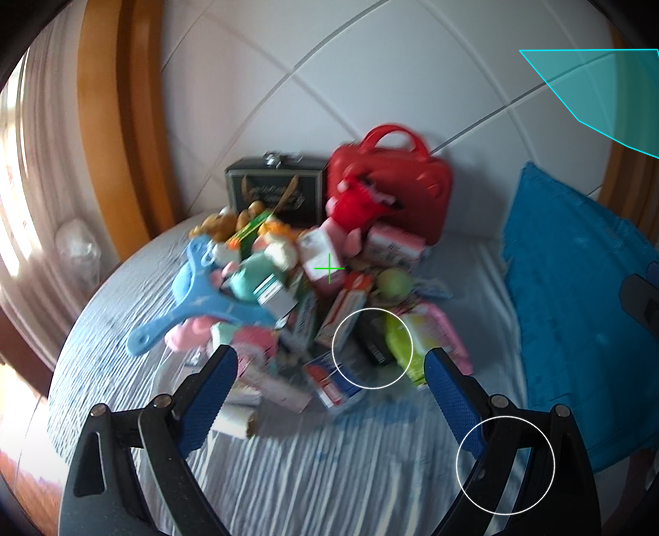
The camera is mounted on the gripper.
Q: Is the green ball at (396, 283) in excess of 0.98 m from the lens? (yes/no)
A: No.
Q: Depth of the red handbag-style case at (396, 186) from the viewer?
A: 0.50 m.
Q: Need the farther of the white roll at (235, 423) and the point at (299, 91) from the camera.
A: The point at (299, 91).
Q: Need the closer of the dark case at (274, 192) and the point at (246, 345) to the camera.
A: The point at (246, 345).
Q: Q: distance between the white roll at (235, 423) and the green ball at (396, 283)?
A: 0.34 m.
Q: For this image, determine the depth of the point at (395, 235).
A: 0.49 m.
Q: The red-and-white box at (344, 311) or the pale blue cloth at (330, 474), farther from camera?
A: The red-and-white box.
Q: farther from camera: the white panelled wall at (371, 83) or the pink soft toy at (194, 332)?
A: The white panelled wall.
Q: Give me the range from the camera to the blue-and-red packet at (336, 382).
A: 0.32 m.
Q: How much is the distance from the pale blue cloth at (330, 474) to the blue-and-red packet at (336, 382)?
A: 0.13 m.
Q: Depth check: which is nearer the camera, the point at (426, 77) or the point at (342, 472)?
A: The point at (342, 472).
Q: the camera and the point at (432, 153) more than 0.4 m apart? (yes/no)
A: Yes.
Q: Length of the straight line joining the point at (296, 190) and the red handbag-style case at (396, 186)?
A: 0.25 m.
